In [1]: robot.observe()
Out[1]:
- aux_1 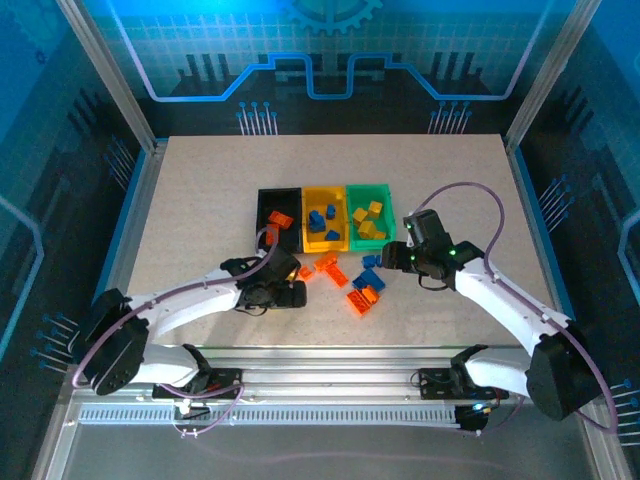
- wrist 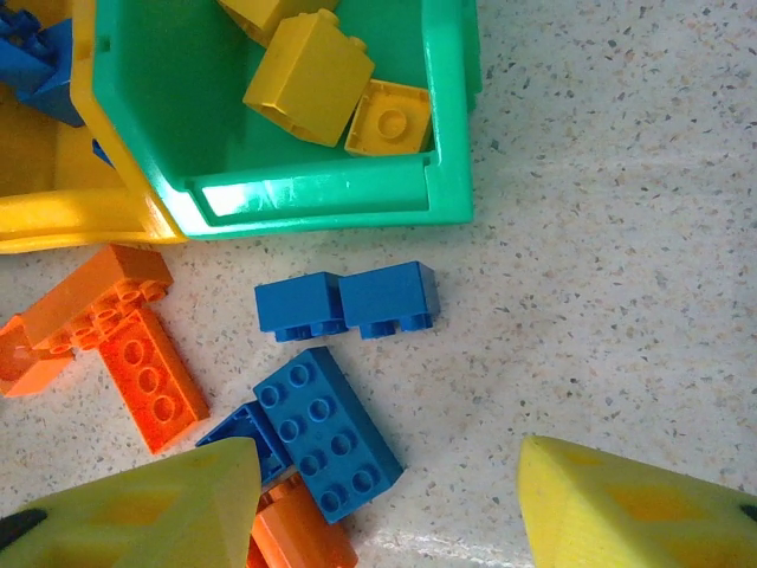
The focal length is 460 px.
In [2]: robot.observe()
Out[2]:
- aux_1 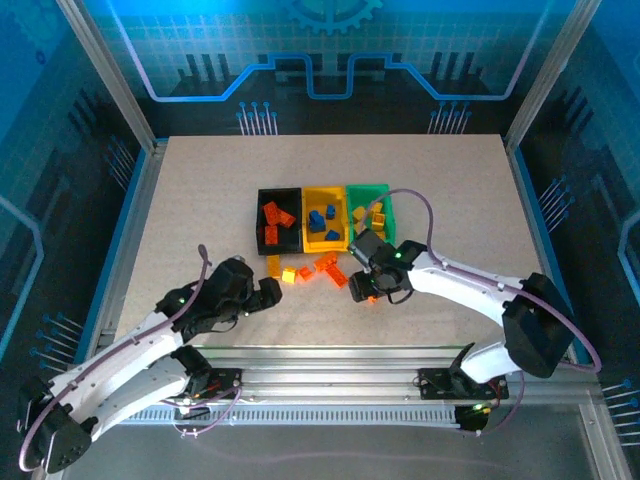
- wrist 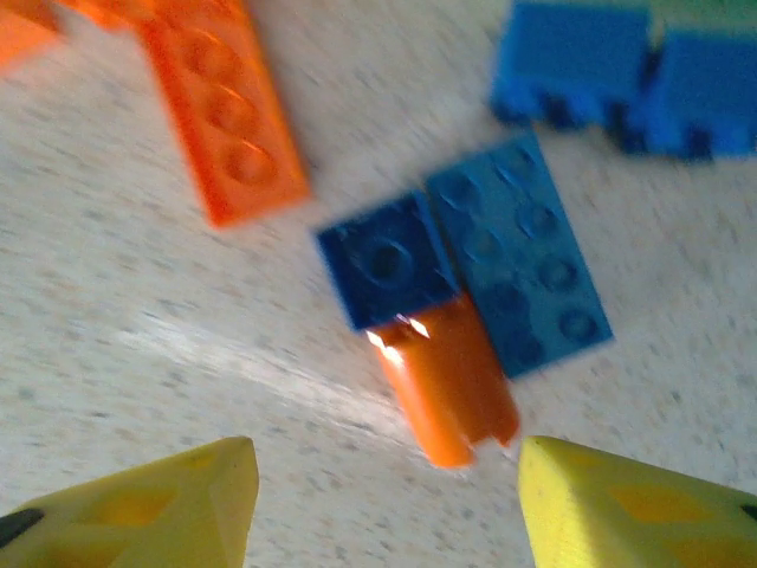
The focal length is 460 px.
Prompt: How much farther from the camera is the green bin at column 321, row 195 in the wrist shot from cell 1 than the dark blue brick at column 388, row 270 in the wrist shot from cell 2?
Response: 4.3 cm

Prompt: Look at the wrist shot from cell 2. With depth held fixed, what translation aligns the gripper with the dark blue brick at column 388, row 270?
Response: 0.1 cm right, 2.0 cm up

